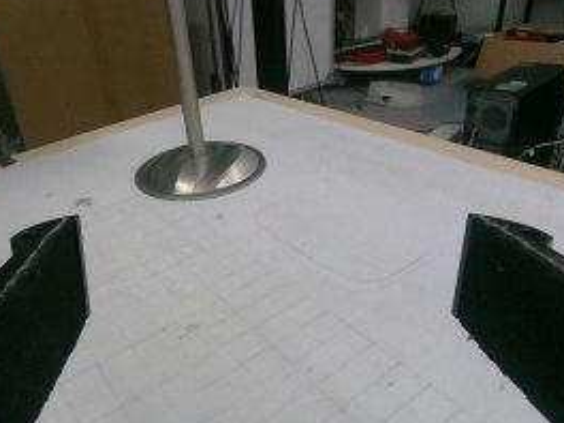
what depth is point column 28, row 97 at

That's 183.0 cm.

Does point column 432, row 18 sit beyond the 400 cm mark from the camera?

No.

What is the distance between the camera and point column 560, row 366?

It's roughly 7.1 cm from the lens.

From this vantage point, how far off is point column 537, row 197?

Around 43.0 cm.

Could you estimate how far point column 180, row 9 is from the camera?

It's 43.9 cm away.

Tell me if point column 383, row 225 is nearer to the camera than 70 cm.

Yes.

